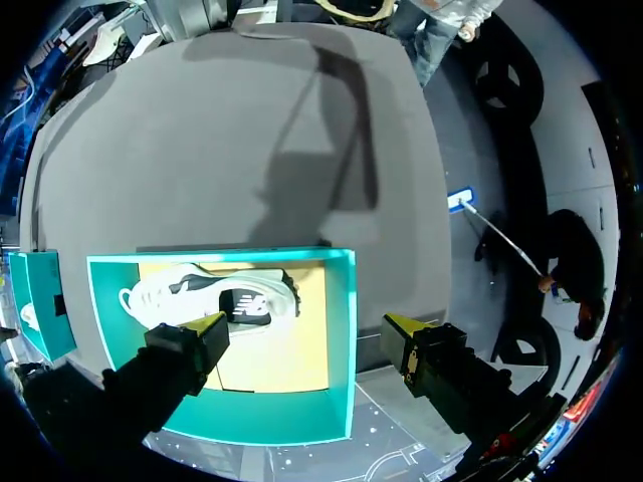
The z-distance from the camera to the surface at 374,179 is 0.371 m.
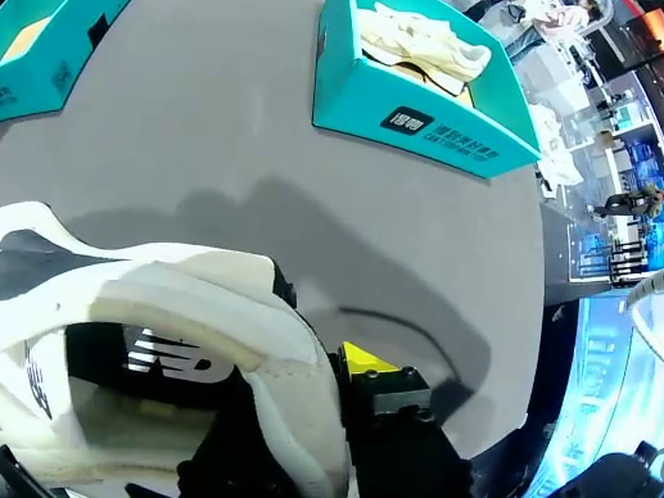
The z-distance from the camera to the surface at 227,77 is 0.310 m.
